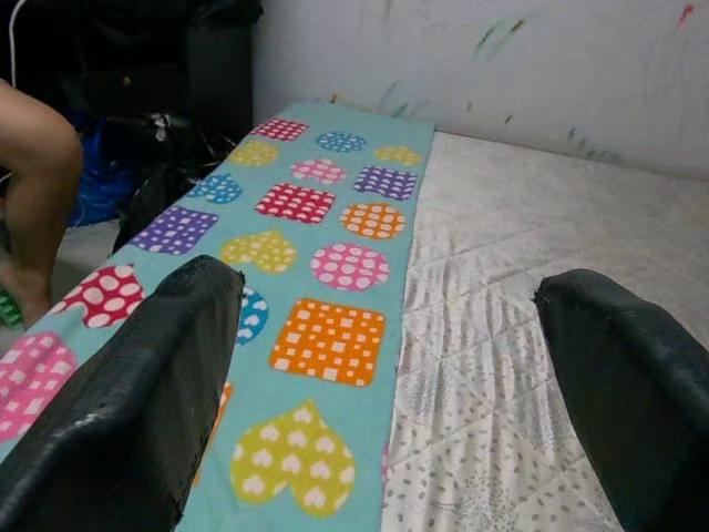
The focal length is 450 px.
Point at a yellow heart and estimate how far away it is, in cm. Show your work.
Location: (291, 449)
Opposite edges: (238, 497), (345, 445)
Span in pixels = sqrt((345 - 238)^2 + (497 - 445)^2) = 119 px
True span ≈ 11.6 cm
Distance from the camera = focal length * true span / span in pixels = 450 * 11.6 / 119 = 43.9 cm
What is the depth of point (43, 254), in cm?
94.3
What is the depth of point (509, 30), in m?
1.191
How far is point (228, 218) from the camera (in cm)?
81.5
